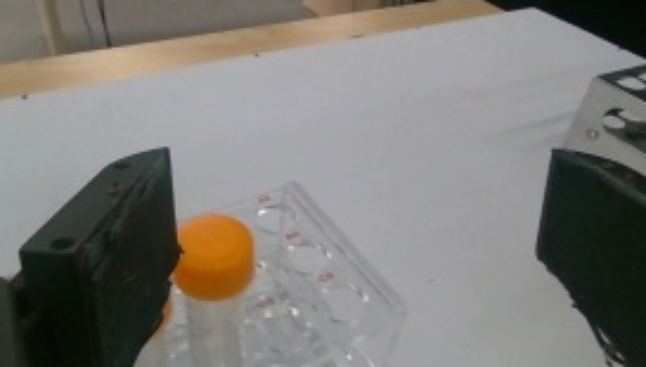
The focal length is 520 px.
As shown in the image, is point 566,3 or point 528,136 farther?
point 566,3

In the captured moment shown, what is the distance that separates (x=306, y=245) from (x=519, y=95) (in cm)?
34.2

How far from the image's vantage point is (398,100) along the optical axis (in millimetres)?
442

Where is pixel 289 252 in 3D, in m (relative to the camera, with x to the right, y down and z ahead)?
(-0.013, 0.026, 0.198)

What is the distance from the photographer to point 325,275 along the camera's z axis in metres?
0.191

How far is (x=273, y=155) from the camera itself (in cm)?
36.1

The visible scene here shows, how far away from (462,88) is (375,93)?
0.085 m

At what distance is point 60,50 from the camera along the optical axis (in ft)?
5.035

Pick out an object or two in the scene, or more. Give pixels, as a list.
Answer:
- clear rack (325, 304)

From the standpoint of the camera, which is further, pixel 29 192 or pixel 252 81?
pixel 252 81

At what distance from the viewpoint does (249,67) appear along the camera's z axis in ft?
1.501

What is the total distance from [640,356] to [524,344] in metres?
0.203

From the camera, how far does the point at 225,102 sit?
1.336ft

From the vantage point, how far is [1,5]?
212.1 centimetres

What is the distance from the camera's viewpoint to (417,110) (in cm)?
43.1

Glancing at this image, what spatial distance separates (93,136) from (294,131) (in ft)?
0.473

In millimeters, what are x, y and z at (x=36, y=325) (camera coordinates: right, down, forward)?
(-35, 17, 62)
